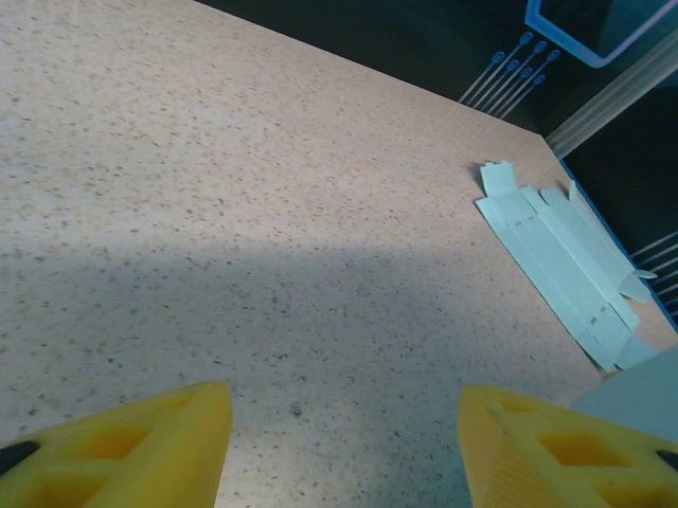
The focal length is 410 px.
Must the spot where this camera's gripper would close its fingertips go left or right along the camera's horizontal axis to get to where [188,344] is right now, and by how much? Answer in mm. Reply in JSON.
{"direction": "left", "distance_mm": 86}

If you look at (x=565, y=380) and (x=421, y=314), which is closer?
(x=421, y=314)

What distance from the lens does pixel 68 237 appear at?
22.8 centimetres

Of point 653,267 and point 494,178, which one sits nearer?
point 494,178

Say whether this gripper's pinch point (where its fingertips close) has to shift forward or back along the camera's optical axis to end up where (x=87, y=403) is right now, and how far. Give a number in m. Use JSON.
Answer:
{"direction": "forward", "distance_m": 0.098}

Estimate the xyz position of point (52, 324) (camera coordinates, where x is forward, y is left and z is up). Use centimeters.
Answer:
(20.1, 14.1, -3.5)

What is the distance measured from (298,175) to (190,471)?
1.000ft

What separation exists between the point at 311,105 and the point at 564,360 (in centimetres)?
36.8

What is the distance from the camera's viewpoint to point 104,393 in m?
0.197

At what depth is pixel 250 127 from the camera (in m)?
0.361

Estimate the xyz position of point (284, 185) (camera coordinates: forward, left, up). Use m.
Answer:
(0.342, 0.045, 0.056)

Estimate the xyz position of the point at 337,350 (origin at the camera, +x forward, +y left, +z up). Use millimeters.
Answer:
(280, 1, -66)

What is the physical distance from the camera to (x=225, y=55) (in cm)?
40.1

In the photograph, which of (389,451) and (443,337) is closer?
(389,451)

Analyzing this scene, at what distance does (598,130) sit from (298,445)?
804mm

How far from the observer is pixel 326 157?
0.395m

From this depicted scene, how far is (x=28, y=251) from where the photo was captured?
0.213 meters

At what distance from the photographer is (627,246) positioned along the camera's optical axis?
2.343 ft

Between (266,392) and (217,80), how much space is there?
0.281 m

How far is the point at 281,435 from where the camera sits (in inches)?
9.02

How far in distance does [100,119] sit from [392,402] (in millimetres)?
280

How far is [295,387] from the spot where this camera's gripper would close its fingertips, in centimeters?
16.5

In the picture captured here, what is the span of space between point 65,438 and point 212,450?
1.08 inches

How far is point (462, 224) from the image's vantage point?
1.497 feet

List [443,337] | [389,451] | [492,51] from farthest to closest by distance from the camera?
[492,51] → [443,337] → [389,451]

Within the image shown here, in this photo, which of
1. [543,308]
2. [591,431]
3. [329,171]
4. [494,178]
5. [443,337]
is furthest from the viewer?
[494,178]

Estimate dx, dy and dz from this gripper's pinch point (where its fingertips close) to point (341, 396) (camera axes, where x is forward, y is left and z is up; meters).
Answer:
(0.169, 0.000, -0.057)
